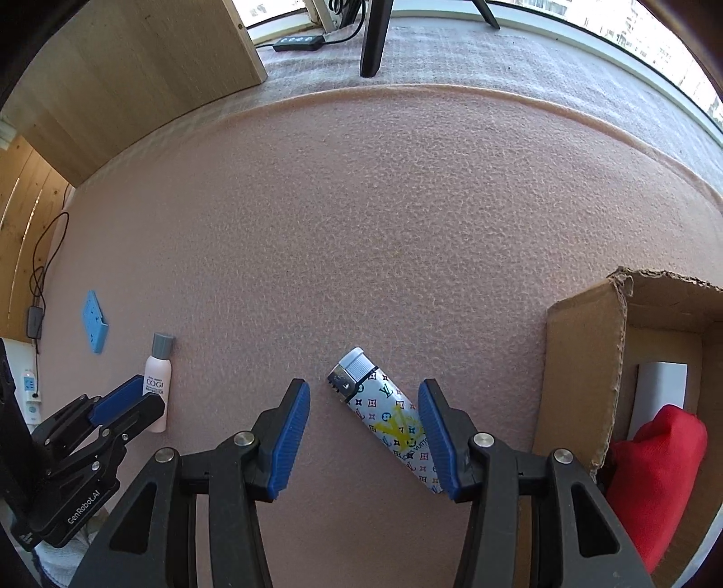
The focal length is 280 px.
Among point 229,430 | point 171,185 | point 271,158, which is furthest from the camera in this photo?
point 171,185

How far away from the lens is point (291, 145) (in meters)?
0.167

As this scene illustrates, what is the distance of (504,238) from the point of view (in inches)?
5.10

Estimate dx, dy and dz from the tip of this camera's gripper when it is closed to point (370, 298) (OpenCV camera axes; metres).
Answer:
(0.003, -0.044, 0.011)

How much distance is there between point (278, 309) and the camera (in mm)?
150

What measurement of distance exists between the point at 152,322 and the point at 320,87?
0.772 feet

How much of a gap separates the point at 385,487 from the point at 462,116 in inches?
9.04

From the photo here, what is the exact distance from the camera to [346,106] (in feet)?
0.536

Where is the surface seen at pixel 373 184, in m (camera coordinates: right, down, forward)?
(0.006, -0.075, 0.149)

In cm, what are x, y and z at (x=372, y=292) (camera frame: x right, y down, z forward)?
(0.5, -1.1, 14.0)

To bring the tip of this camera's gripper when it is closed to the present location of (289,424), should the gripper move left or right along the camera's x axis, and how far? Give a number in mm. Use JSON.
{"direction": "left", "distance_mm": 26}

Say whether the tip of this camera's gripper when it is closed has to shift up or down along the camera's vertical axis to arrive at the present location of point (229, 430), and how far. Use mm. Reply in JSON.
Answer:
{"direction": "down", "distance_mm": 35}

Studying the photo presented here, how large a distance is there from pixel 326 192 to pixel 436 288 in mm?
86

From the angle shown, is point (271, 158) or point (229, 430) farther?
point (271, 158)

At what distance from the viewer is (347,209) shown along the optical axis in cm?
15.0

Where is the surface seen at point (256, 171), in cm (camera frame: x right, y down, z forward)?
(-7.5, -10.1, 16.9)

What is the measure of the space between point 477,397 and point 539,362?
1.44 inches

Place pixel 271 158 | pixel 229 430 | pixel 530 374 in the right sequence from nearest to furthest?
pixel 530 374 → pixel 229 430 → pixel 271 158

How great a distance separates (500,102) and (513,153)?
0.053 meters

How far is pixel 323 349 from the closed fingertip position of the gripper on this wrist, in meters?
0.030

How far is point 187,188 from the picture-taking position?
0.610ft

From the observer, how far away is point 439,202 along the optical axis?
0.139m

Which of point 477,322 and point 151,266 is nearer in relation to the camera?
point 477,322

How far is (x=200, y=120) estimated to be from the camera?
0.677 ft

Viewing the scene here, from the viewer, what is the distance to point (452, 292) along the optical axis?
132 millimetres

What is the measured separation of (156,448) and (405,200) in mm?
255

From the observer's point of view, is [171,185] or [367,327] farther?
[171,185]
